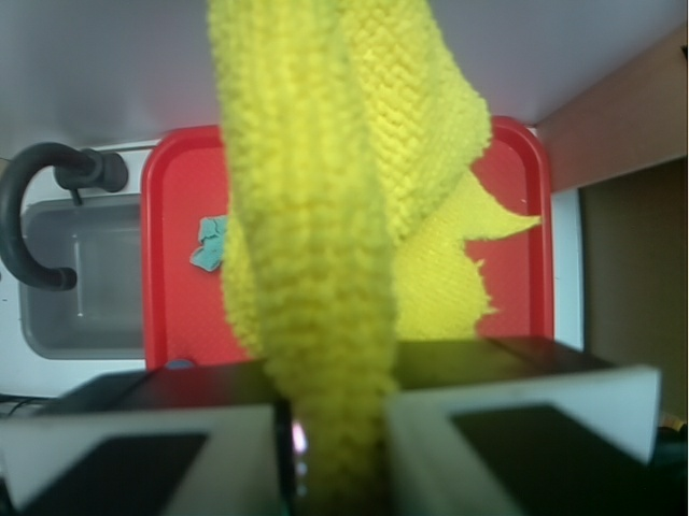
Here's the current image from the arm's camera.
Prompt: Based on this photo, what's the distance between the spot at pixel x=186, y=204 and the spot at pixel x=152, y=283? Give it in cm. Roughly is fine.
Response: 9 cm

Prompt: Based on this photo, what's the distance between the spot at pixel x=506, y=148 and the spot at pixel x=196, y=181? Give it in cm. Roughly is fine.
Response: 33 cm

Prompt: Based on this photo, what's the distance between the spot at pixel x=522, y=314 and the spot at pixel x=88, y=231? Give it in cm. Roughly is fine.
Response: 49 cm

